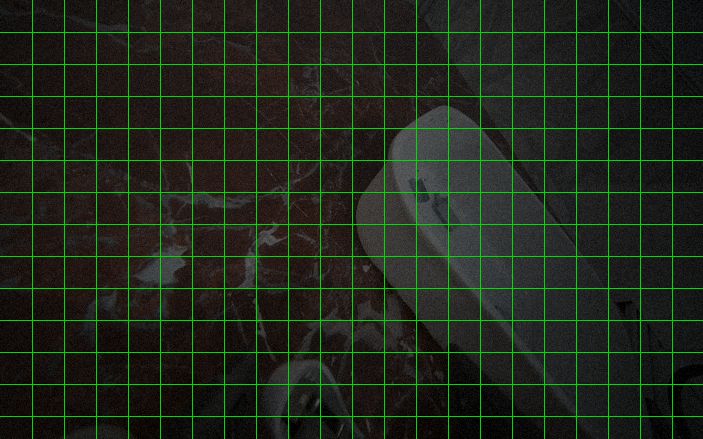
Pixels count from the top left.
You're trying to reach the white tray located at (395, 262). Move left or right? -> right
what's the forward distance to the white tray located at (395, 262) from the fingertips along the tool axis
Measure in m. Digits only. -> 0.068
